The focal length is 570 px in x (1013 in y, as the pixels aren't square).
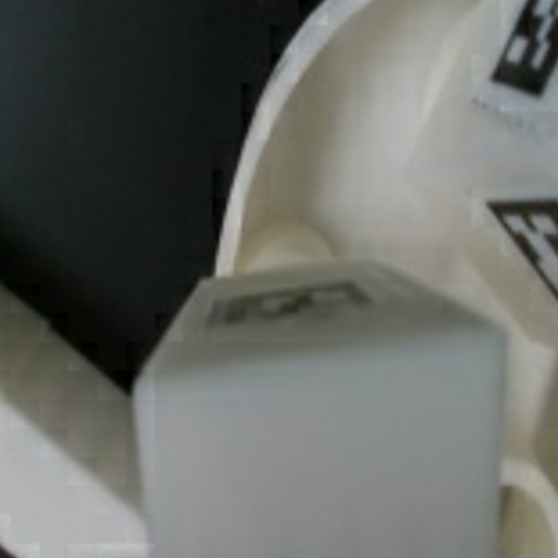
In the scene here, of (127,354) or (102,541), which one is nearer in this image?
(102,541)

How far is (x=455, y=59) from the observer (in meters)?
0.136

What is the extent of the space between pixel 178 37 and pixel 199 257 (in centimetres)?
3.3

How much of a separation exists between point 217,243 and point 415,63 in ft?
0.190

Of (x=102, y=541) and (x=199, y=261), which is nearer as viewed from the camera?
(x=102, y=541)

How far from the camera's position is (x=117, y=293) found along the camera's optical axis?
0.158m

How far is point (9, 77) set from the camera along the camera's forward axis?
0.151 meters

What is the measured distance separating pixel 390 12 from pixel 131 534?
9.3 centimetres

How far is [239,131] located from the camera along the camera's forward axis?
0.152 meters

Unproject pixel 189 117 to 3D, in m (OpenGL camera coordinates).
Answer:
(-0.024, 0.024, -0.151)

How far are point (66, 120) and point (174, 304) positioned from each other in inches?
1.55

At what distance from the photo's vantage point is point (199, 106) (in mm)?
151

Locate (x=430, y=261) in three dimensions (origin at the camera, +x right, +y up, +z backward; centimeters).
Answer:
(4.0, 0.3, -14.9)

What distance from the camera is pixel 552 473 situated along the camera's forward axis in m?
0.154

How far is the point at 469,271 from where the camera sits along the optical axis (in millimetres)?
148

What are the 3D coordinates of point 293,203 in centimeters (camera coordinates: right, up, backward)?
(0.4, 1.1, -14.8)

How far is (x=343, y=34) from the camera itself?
0.137 metres

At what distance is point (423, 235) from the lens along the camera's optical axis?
0.148 metres

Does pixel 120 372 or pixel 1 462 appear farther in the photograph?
pixel 120 372

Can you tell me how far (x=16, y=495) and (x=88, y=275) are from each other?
0.039 m

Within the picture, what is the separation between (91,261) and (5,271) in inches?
0.95
